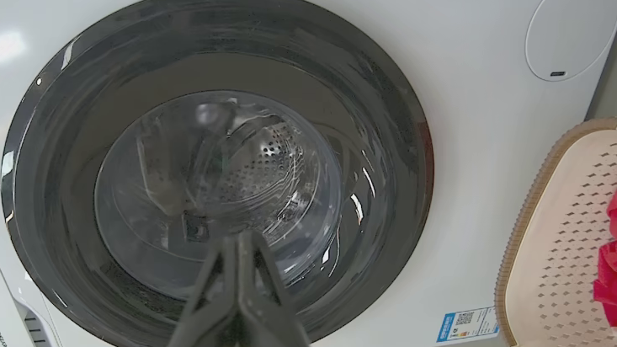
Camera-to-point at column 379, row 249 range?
56.8 cm.
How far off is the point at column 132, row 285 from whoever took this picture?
54.0 cm.
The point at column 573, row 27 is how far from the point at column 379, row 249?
33.8 cm.
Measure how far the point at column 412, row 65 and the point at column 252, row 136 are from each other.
20.1 cm.
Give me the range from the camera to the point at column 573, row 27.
53.3 cm.
